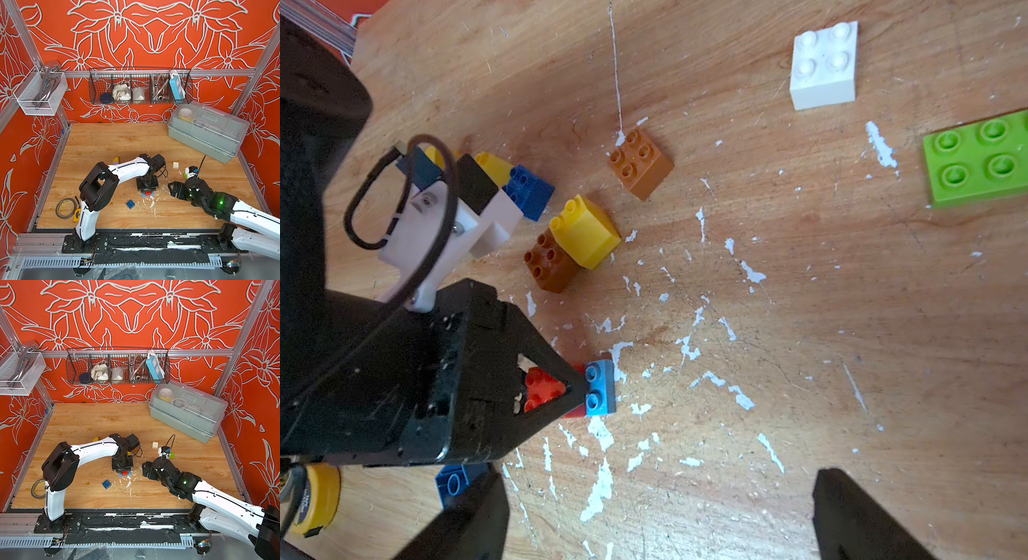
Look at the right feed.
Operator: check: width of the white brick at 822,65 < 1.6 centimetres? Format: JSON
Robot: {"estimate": false}
